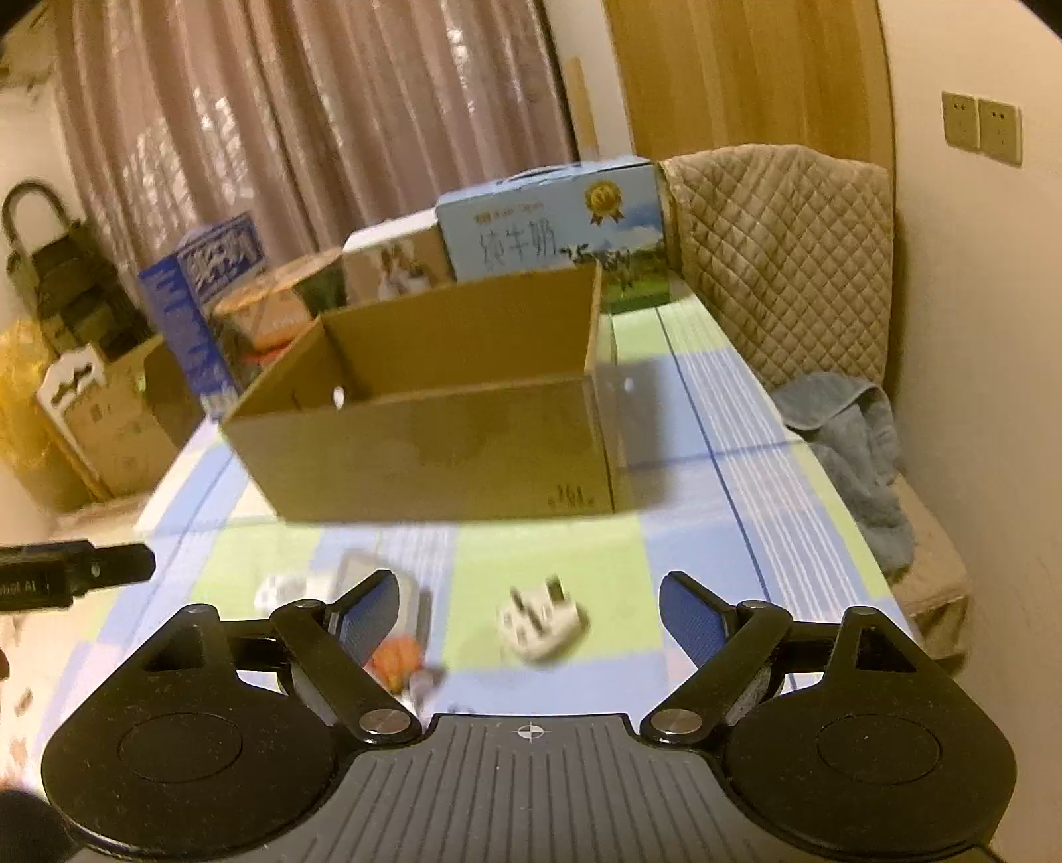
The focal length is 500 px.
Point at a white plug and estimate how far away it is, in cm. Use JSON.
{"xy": [539, 619], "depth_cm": 29.9}
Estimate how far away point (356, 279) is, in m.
0.582
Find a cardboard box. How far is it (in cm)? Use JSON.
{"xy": [473, 397], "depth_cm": 32.4}
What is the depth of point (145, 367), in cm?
98.7
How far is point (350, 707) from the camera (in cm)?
5.9
